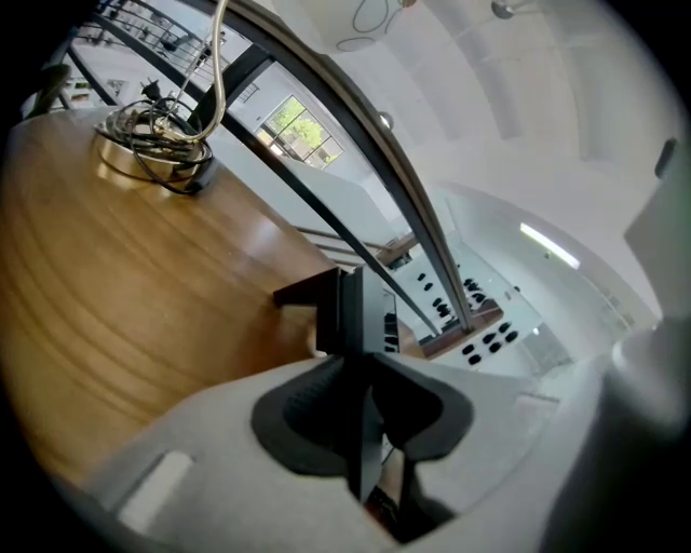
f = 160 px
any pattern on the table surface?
curved wood-grain streaks
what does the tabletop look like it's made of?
It looks like wood, or at least a wood-look laminate.
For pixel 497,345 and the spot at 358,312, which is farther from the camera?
pixel 497,345
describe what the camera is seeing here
A fisheye view past a pale gripper with black fingers shows a brown tabletop with a coiled black cable on a round metallic base, next to a dark railing overlooking a bright white interior with a window and black chairs below.
